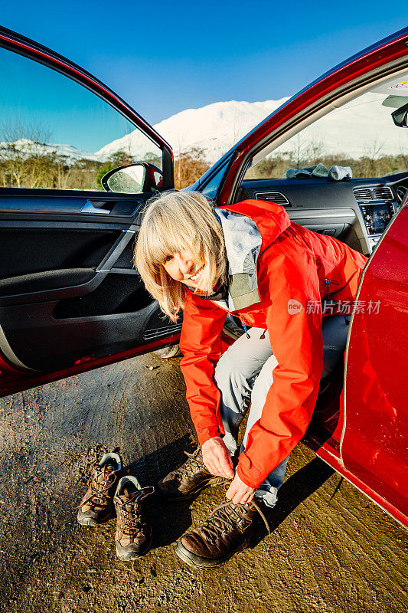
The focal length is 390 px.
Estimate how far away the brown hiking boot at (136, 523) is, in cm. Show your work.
Edges: (134, 476), (129, 561)
Actual span: about 32.1 cm
Span in the image = sqrt((134 - 129)^2 + (561 - 476)^2) = 85 px
Distance = focal length * actual span / span in the image = 390 * 32.1 / 85 = 147.3 cm
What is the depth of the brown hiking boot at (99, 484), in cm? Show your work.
Edges: (109, 452), (91, 525)
Actual span: about 30.7 cm
Span in the image = sqrt((109 - 91)^2 + (525 - 452)^2) = 75 px
Distance = focal length * actual span / span in the image = 390 * 30.7 / 75 = 159.6 cm
